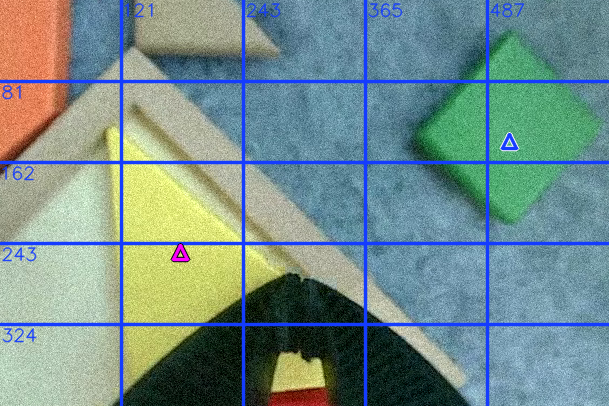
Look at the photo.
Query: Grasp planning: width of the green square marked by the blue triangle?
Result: 36 mm
